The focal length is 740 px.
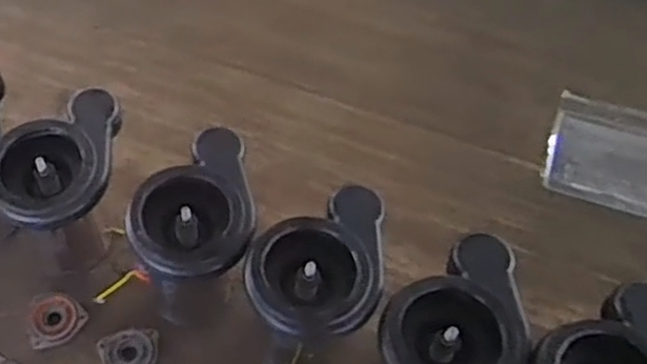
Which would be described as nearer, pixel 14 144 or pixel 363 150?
pixel 14 144

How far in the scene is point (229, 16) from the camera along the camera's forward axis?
1096 mm

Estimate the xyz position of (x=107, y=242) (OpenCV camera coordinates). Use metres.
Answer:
(-0.263, 0.074, 0.875)

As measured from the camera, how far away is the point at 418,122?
105.7 cm

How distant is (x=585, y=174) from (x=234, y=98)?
0.473m

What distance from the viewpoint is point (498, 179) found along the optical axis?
3.265ft

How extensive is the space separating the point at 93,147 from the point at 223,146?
13.4cm

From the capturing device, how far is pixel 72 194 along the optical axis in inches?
27.95

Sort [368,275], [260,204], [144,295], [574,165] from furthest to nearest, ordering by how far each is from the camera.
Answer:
[574,165] > [260,204] > [144,295] > [368,275]

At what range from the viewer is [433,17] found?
115.2 cm

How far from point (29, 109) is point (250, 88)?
30.5cm

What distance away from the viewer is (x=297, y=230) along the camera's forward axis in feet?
2.375

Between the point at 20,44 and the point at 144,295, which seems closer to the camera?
the point at 144,295

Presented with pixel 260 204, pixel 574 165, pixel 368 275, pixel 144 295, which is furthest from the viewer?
pixel 574 165

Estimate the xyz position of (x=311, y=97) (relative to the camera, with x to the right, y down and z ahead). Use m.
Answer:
(-0.019, -0.112, 1.005)

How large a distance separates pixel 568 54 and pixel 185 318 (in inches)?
40.70

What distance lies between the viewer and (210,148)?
75.6 centimetres

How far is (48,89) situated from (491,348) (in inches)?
25.57

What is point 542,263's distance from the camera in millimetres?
918

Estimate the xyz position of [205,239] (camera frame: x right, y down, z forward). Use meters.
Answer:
(-0.122, 0.059, 0.754)

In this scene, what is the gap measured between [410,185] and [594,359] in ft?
1.076

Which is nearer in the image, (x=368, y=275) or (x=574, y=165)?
(x=368, y=275)

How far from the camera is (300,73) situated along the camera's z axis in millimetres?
1065
